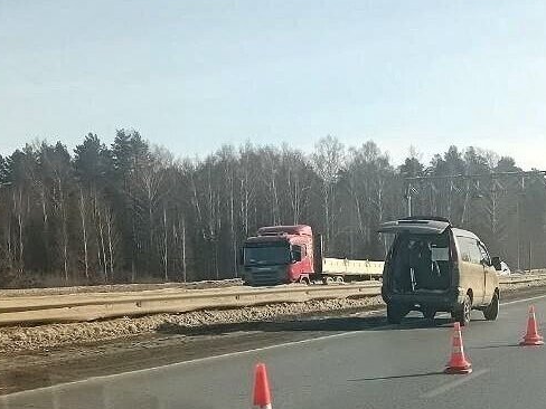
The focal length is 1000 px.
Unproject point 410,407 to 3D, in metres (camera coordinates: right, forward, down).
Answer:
(1.51, 11.09, 2.23)

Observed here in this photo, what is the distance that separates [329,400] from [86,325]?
36.1 feet

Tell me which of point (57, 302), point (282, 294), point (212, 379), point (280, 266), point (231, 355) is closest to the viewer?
point (212, 379)

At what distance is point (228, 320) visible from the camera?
85.7 feet

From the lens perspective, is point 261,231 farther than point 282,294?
Yes

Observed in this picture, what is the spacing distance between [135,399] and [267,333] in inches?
410

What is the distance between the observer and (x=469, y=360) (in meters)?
15.8

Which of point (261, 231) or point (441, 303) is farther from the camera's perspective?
point (261, 231)

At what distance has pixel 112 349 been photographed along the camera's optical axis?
1869 centimetres

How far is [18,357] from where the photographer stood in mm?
17249

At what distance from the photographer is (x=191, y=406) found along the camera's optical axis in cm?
1134

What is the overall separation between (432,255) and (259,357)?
7.58 m

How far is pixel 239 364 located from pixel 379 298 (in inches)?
939

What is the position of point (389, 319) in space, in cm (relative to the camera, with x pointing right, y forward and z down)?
(285, 2446, 279)

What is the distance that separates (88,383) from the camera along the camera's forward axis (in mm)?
13462

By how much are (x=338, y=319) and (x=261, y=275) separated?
21831 mm

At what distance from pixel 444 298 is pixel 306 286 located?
1159 centimetres

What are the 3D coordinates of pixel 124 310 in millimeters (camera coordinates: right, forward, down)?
(-3313, 22893, 2362)

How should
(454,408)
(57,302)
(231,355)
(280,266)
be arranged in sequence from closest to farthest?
(454,408)
(231,355)
(57,302)
(280,266)

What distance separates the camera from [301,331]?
22.7 meters

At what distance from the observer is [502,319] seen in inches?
1042

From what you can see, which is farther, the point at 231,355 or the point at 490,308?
the point at 490,308

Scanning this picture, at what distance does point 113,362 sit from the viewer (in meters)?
16.3
